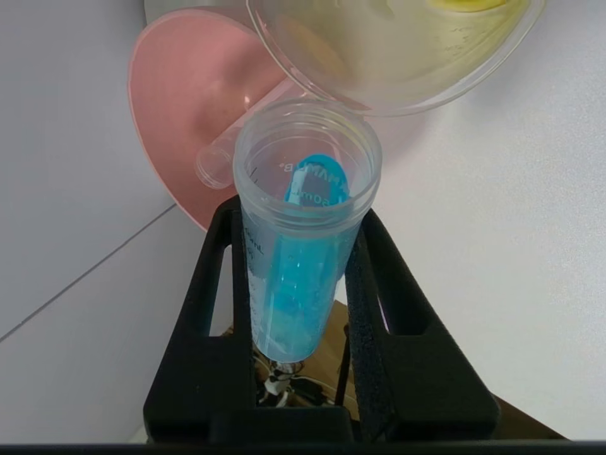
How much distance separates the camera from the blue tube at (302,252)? 0.105 m
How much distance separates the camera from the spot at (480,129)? 0.226 m
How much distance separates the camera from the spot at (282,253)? 0.107 m
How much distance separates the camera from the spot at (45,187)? 0.282 m
